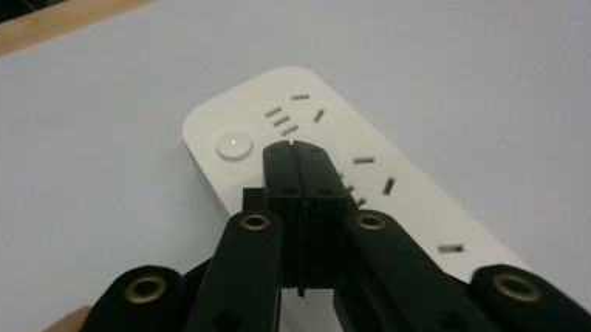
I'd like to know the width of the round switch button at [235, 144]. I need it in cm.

1.5 centimetres

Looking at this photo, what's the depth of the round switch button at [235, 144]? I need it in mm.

142 millimetres

